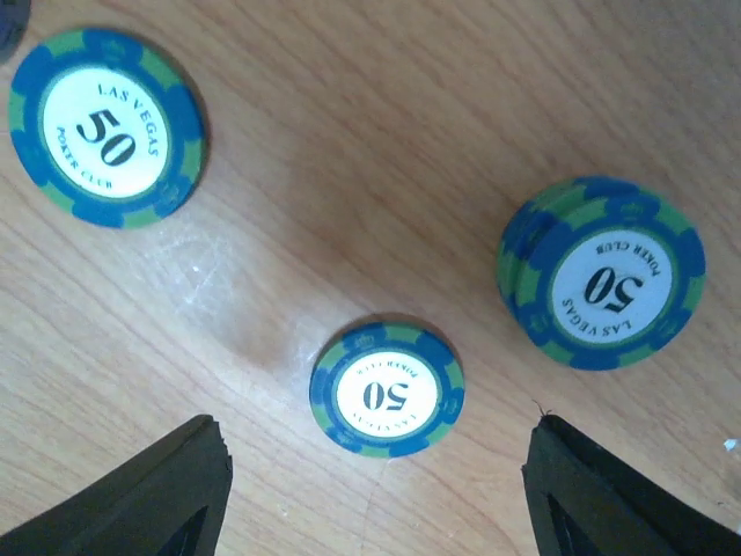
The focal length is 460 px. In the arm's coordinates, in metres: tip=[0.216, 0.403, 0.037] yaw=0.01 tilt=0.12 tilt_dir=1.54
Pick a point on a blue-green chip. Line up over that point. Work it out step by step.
Blue-green chip: pixel (387, 388)
Spot straight below the gripper: (376, 385)
Gap right in the picture ≈ 0.003 m
Gap up in the picture ≈ -0.001 m
Picture right, in the arm's axes = (cos(yaw), sin(yaw)) = (cos(0.01), sin(0.01)) = (1.000, 0.010)
Picture up, in the arm's axes = (-sin(yaw), cos(yaw)) = (-0.010, 1.000)
Move = gap right · picture right + gap up · picture up = 0.003 · (1.000, 0.010) + (-0.001) · (-0.010, 1.000) = (0.003, -0.001) m
New position = tip + move = (0.216, 0.403) + (0.003, -0.001) = (0.219, 0.402) m
Length of the move = √(0.003² + (-0.001)²) = 0.003 m
Lined up already (within 0.02 m)? 0.003 < 0.02, so yes
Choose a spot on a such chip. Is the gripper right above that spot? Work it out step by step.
Such chip: pixel (107, 124)
Spot straight below the gripper: (376, 385)
Gap right in the picture ≈ -0.055 m
Gap up in the picture ≈ 0.063 m
Picture right, in the arm's axes = (cos(yaw), sin(yaw)) = (cos(0.01), sin(0.01)) = (1.000, 0.010)
Picture up, in the arm's axes = (-sin(yaw), cos(yaw)) = (-0.010, 1.000)
Move = gap right · picture right + gap up · picture up = -0.055 · (1.000, 0.010) + 0.063 · (-0.010, 1.000) = (-0.056, 0.062) m
New position = tip + move = (0.216, 0.403) + (-0.056, 0.062) = (0.160, 0.465) m
Length of the move = √((-0.056)² + 0.062²) = 0.084 m
Lined up (within 0.02 m)? 0.084 ≥ 0.02, so no
